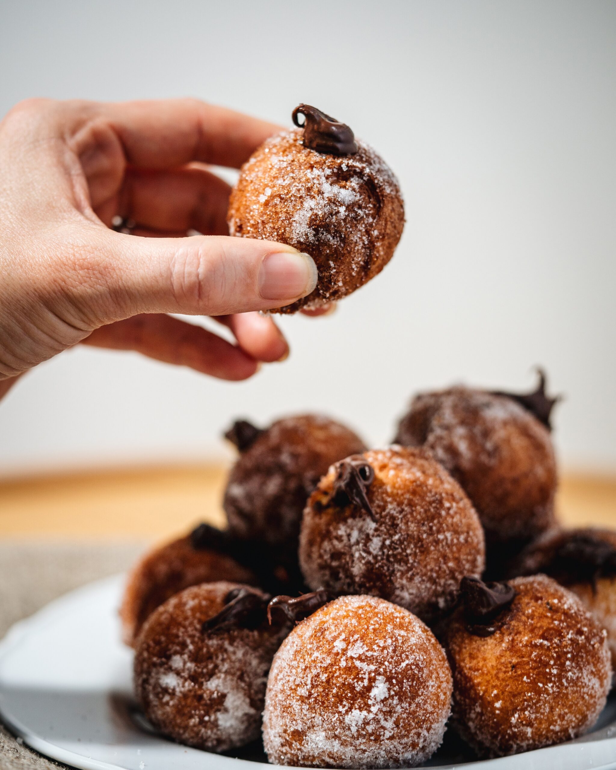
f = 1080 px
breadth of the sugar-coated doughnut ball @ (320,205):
50mm
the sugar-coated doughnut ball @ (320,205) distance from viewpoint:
283mm
